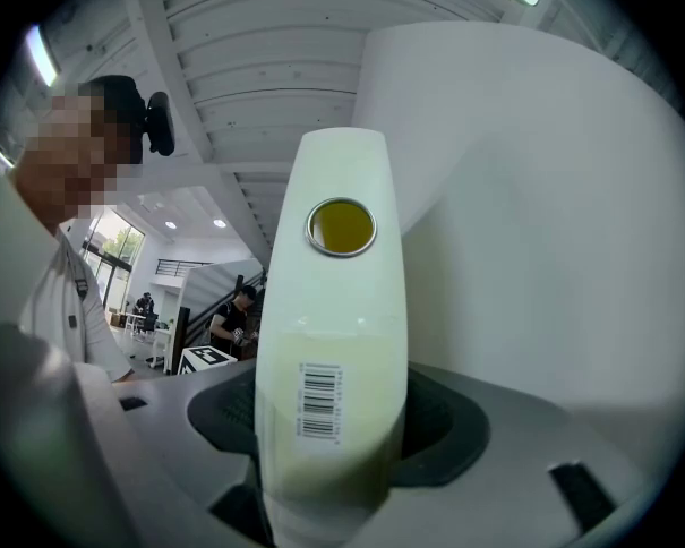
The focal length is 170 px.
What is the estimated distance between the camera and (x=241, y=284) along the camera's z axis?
515.2 cm

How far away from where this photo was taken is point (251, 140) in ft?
3.870

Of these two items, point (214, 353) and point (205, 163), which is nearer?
point (214, 353)

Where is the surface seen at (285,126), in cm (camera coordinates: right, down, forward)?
(-45.0, -119.6, 109.1)

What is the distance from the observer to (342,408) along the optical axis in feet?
0.212

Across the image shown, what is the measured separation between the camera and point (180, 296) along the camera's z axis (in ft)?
8.451

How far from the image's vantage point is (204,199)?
5159 mm

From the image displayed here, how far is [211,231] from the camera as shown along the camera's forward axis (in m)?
6.450

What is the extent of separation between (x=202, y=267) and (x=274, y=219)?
8.146 ft

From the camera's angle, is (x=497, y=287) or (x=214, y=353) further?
(x=214, y=353)

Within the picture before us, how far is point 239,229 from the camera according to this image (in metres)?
2.153

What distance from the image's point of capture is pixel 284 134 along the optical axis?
115.5cm

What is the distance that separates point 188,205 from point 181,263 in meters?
2.573

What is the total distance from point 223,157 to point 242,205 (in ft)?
2.382

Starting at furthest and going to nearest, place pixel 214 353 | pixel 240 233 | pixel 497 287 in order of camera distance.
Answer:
pixel 240 233 > pixel 214 353 > pixel 497 287

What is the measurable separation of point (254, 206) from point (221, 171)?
78.9cm

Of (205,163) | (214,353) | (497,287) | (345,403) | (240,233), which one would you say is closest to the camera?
(345,403)

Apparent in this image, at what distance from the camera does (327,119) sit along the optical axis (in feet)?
3.458

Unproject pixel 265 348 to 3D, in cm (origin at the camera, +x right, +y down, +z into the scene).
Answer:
(-3.6, 3.5, 7.3)

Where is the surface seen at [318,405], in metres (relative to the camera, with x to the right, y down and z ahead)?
(-0.010, 0.059, 0.065)

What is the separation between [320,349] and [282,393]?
0.029 m

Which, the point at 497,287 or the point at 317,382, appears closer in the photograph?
the point at 317,382

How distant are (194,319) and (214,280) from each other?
53.12 inches
